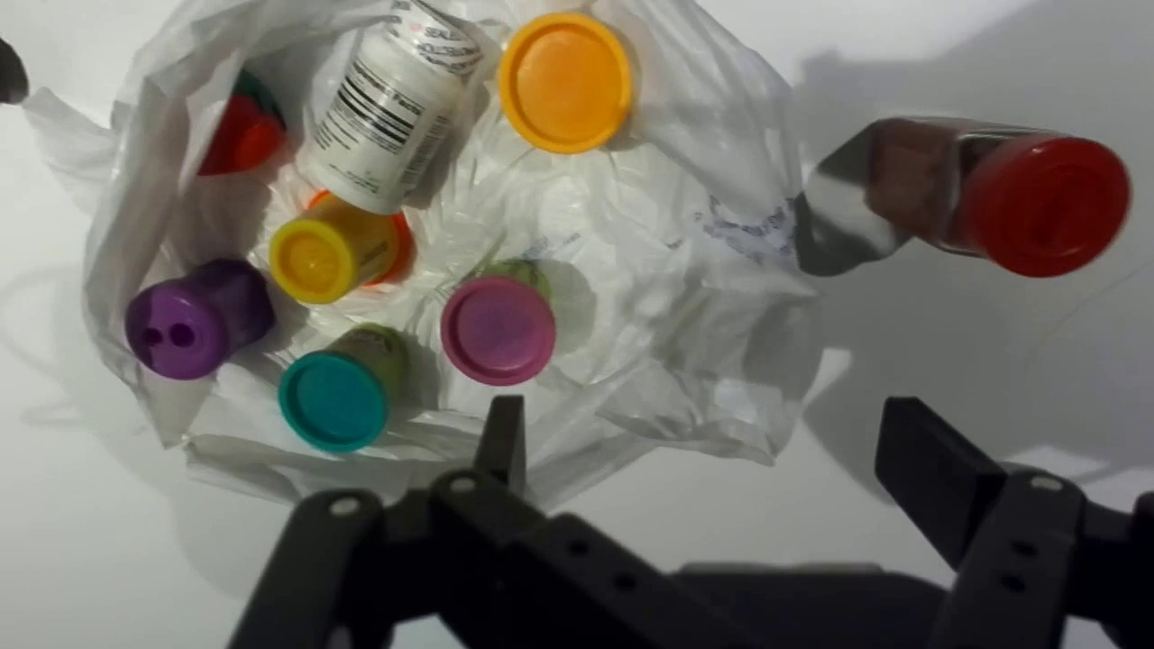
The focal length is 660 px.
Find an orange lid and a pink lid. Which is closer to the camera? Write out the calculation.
Orange lid: at (566, 82), depth ≈ 25.2 cm
Pink lid: at (498, 332), depth ≈ 29.3 cm
Compare the depths: 25.2 < 29.3
Answer: orange lid
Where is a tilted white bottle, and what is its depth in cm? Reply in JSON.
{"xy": [388, 118], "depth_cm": 26.6}
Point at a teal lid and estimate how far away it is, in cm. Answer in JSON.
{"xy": [334, 400], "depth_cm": 30.9}
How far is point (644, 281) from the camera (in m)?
0.321
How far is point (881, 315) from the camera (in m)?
0.333
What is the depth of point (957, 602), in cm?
7.8
